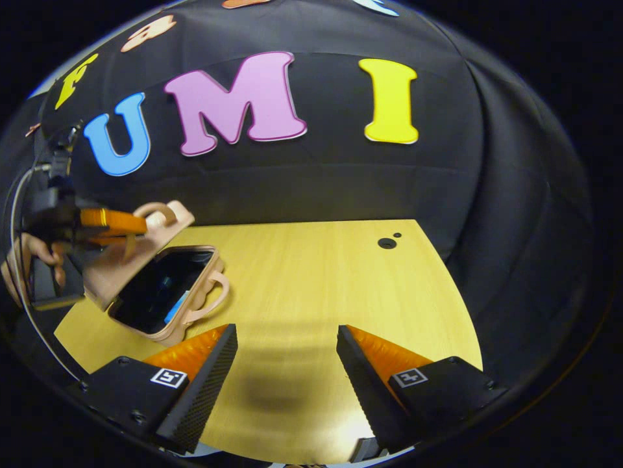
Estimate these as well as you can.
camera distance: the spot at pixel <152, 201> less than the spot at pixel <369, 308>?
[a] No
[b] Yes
a
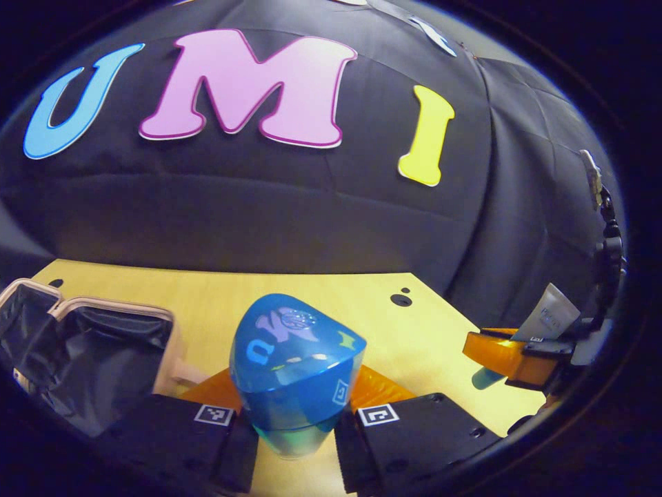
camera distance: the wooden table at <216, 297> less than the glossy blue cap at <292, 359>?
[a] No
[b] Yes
a
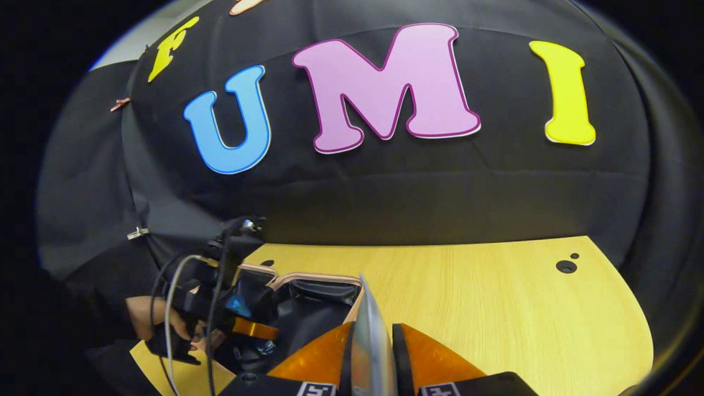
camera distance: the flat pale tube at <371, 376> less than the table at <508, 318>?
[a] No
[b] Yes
b
